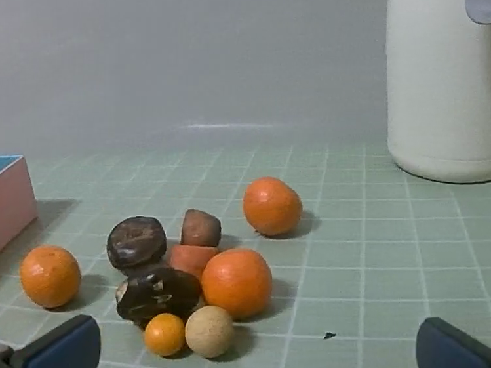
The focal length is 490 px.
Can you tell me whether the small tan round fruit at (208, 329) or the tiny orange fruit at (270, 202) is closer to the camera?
The small tan round fruit.
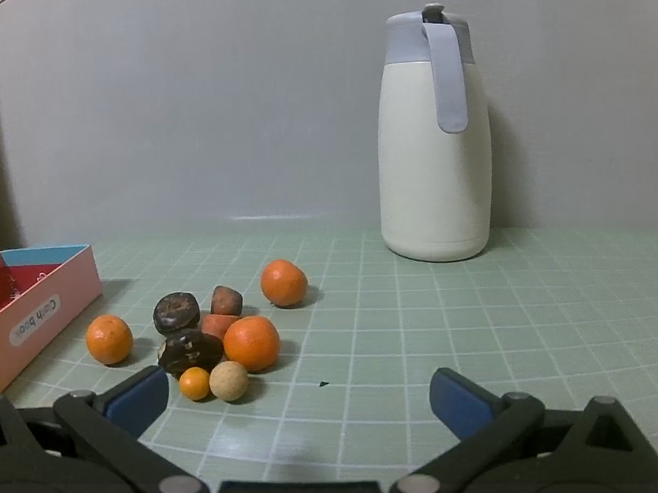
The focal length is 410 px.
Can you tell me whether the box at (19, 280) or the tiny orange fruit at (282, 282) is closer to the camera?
The tiny orange fruit.
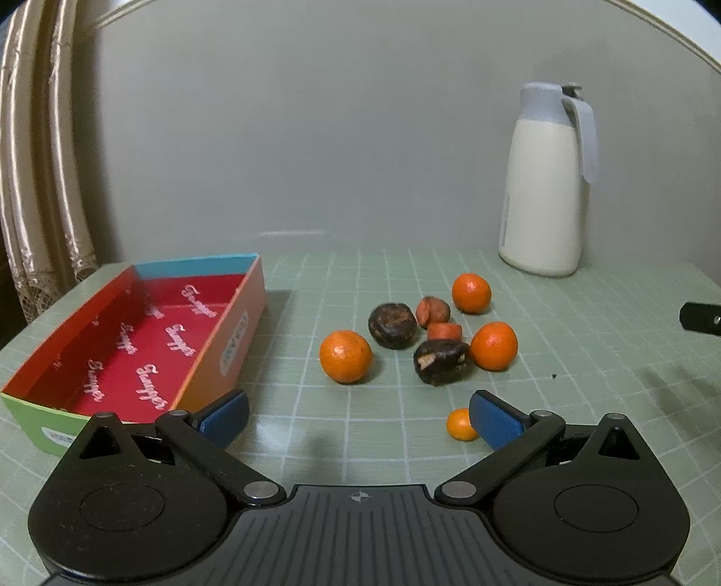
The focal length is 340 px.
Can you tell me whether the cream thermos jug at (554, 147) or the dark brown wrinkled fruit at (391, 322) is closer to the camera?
The dark brown wrinkled fruit.
